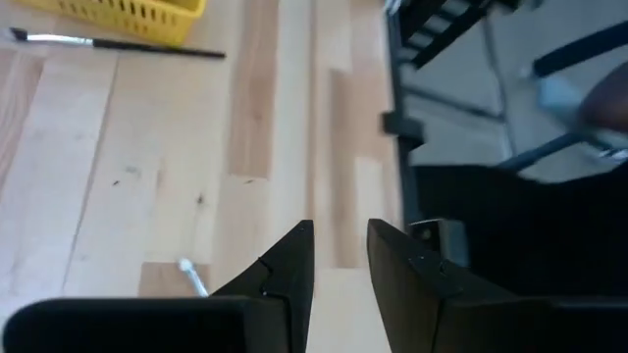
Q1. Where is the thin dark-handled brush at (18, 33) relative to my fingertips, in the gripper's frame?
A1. 0.232 m to the left / 0.078 m up / 0.160 m forward

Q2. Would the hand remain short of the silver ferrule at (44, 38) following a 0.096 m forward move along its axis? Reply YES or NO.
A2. YES

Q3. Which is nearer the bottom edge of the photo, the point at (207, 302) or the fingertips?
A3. the point at (207, 302)

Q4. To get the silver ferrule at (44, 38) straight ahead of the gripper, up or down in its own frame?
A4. up

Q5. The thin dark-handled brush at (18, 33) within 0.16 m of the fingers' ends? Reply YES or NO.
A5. NO

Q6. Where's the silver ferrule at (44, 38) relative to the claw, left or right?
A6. left

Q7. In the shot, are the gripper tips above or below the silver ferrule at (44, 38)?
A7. below

